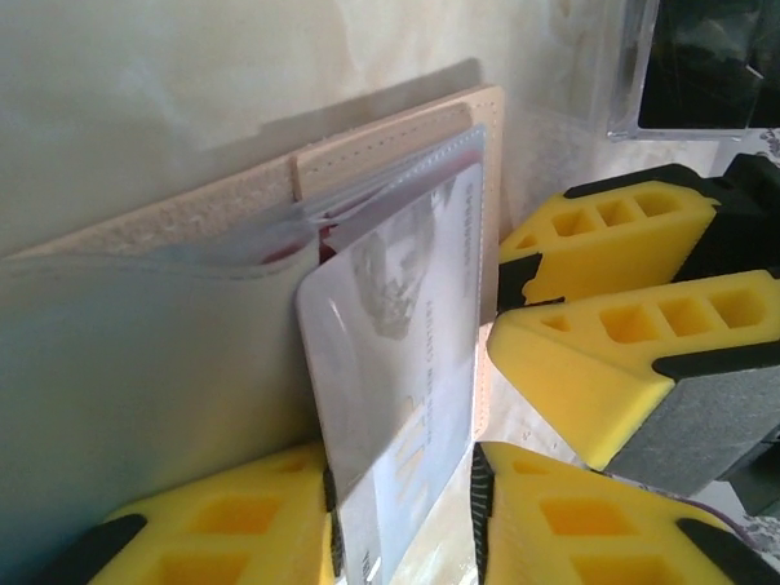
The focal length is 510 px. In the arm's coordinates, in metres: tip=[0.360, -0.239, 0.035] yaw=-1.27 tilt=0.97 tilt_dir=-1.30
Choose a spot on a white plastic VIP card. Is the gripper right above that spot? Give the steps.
White plastic VIP card: pixel (389, 313)
Going straight down, the gripper lands at: (382, 450)
Gap right in the image ~ 0.005 m
Gap up in the image ~ 0.028 m
Image right, in the arm's axes = (cos(yaw), sin(yaw)) = (cos(-1.27), sin(-1.27)) = (0.296, -0.955)
Image up, in the arm's axes = (-sin(yaw), cos(yaw)) = (0.955, 0.296)
Move = gap right * image right + gap up * image up = 0.005 * (0.296, -0.955) + 0.028 * (0.955, 0.296) = (0.028, 0.004) m
New position = tip + move = (0.360, -0.239) + (0.028, 0.004) = (0.388, -0.235) m
Distance to move = sqrt(0.028**2 + 0.004**2) = 0.028 m
Lined up (within 0.02 m)? 0.028 >= 0.02, so no
